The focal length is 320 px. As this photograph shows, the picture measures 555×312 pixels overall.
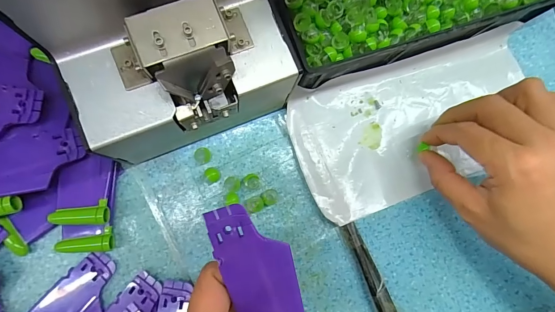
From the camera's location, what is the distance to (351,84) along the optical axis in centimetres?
27.2

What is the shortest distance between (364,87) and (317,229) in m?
0.12

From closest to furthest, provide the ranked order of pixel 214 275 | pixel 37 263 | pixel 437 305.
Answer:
1. pixel 214 275
2. pixel 37 263
3. pixel 437 305

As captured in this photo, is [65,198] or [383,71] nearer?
[65,198]

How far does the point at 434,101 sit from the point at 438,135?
5.9 centimetres

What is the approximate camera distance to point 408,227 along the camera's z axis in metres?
0.27

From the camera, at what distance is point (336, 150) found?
0.26m

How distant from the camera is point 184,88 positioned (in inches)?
6.78

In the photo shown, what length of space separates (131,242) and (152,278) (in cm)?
3.1

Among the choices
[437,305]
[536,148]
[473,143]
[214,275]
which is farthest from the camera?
[437,305]

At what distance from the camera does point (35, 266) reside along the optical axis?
9.07 inches

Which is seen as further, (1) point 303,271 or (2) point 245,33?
(1) point 303,271

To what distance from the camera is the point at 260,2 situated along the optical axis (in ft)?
0.61

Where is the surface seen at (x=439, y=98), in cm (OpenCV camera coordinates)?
(14.0, -5.0, 28.1)

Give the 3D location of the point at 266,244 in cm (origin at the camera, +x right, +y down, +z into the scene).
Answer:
(-0.5, 4.3, 15.9)

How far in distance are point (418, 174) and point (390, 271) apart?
0.08m

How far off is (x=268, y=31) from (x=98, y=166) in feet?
0.49

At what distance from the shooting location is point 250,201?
250 millimetres

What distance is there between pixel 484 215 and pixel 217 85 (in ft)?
0.61

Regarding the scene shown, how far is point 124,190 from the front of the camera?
243 mm

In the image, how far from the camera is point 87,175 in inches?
8.89

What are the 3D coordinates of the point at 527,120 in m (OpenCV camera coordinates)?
(0.155, -0.022, 0.201)

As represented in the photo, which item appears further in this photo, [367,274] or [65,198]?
[367,274]
